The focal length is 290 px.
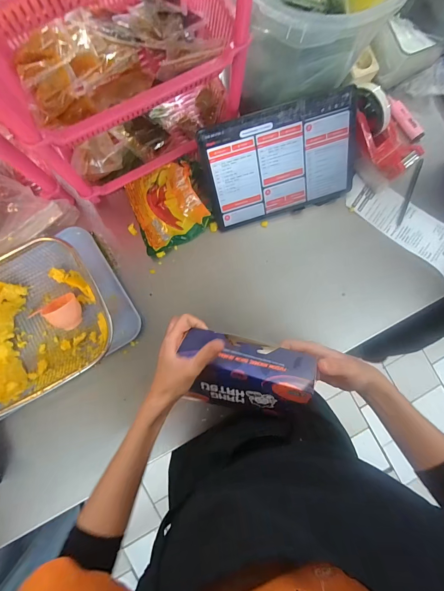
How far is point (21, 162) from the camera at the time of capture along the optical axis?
374 millimetres

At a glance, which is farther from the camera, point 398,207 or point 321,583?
point 398,207

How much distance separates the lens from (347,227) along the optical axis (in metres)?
0.556

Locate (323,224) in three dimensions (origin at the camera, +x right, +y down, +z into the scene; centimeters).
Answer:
(19.3, -13.5, 55.7)

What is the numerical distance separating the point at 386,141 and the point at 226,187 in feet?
0.919

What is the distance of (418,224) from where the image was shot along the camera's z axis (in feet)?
1.781

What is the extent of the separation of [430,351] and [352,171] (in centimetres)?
125.5

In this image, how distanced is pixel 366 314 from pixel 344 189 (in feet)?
0.820

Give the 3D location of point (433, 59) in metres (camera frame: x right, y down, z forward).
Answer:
(0.401, -0.449, 0.554)

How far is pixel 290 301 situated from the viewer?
583 mm

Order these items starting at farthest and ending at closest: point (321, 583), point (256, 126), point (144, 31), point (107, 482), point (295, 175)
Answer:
1. point (295, 175)
2. point (256, 126)
3. point (144, 31)
4. point (107, 482)
5. point (321, 583)

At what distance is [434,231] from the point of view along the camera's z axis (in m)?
0.543

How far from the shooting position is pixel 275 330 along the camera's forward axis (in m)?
0.578

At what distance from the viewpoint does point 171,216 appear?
0.484m

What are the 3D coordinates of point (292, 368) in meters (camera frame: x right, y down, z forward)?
(0.089, 0.092, 0.367)

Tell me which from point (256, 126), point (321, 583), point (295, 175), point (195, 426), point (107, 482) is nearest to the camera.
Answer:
point (321, 583)

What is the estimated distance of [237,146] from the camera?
44.7 centimetres

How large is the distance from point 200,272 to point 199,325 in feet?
0.505

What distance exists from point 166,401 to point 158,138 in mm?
451

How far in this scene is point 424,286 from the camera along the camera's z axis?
553 mm

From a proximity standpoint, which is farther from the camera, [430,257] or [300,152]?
[430,257]

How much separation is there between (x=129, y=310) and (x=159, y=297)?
61mm

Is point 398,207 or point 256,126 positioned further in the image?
point 398,207
